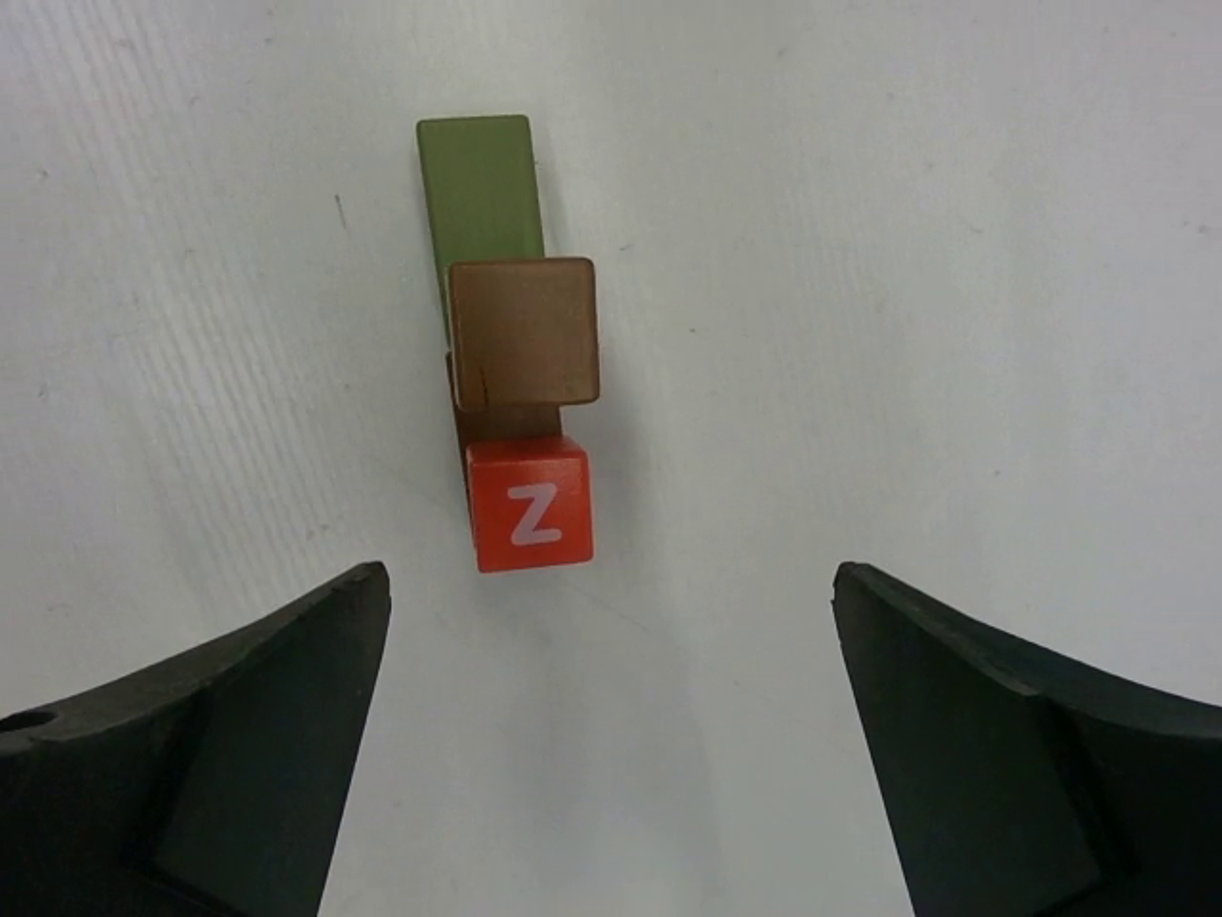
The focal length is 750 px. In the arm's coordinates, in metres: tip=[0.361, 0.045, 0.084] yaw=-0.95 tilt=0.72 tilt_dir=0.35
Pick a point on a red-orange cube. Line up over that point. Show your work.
Red-orange cube: at (531, 520)
Going straight down, the gripper lands at: (583, 512)
Gap right in the picture ≈ -0.013 m
Gap up in the picture ≈ -0.002 m
Picture right, in the arm's axes = (cos(yaw), sin(yaw)) = (cos(-0.95), sin(-0.95)) = (0.582, -0.813)
Picture up, in the arm's axes = (-sin(yaw), cos(yaw)) = (0.813, 0.582)
Move = gap right · picture right + gap up · picture up = -0.013 · (0.582, -0.813) + (-0.002) · (0.813, 0.582) = (-0.009, 0.009) m
Target = tip + move = (0.361, 0.045) + (-0.009, 0.009) = (0.352, 0.054) m
Distance to move = √((-0.009)² + 0.009²) = 0.013 m
Lined up before the move (within 0.02 m)? 0.013 < 0.02, so yes
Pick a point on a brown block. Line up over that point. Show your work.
Brown block: at (524, 325)
Going straight down, the gripper lands at: (583, 512)
Gap right in the picture ≈ -0.016 m
Gap up in the picture ≈ 0.046 m
Picture right, in the arm's axes = (cos(yaw), sin(yaw)) = (cos(-0.95), sin(-0.95)) = (0.582, -0.813)
Picture up, in the arm's axes = (-sin(yaw), cos(yaw)) = (0.813, 0.582)
Move = gap right · picture right + gap up · picture up = -0.016 · (0.582, -0.813) + 0.046 · (0.813, 0.582) = (0.028, 0.040) m
Target = tip + move = (0.361, 0.045) + (0.028, 0.040) = (0.389, 0.085) m
Distance to move = √(0.028² + 0.040²) = 0.049 m
Lined up before the move (within 0.02 m)? 0.049 ≥ 0.02, so no
